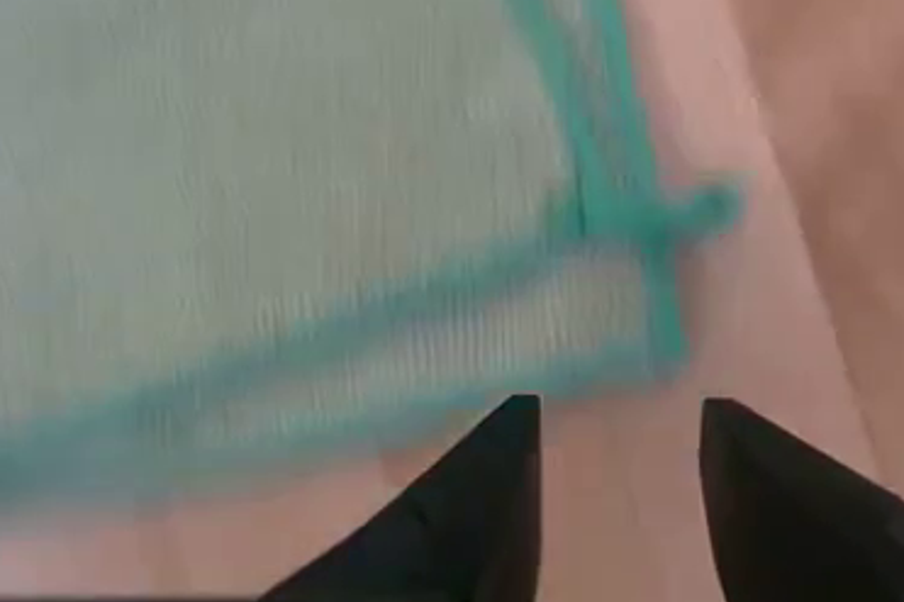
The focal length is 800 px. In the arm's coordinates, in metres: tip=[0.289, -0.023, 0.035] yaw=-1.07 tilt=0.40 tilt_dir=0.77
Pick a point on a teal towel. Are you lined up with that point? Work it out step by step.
Teal towel: pixel (230, 208)
Where the gripper would land: (646, 403)
Gap right in the image ~ -0.084 m
Gap up in the image ~ 0.039 m
Image right, in the arm's axes = (cos(yaw), sin(yaw)) = (cos(-1.07), sin(-1.07)) = (0.480, -0.877)
Image up, in the arm's axes = (-sin(yaw), cos(yaw)) = (0.877, 0.480)
Move = gap right * image right + gap up * image up = -0.084 * (0.480, -0.877) + 0.039 * (0.877, 0.480) = (-0.006, 0.092) m
Goal = tip + move = (0.289, -0.023) + (-0.006, 0.092) = (0.283, 0.069) m
Length of the move = sqrt((-0.006)**2 + 0.092**2) = 0.092 m
Lined up (within 0.02 m)? 0.092 >= 0.02, so no
